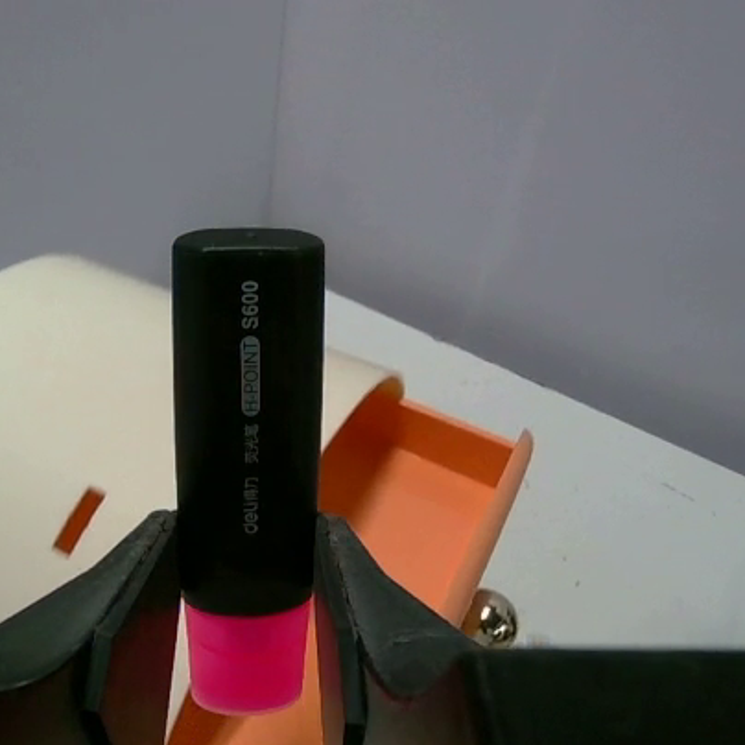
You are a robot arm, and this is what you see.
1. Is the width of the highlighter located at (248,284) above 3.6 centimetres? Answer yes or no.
no
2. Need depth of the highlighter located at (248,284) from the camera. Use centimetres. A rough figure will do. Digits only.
11
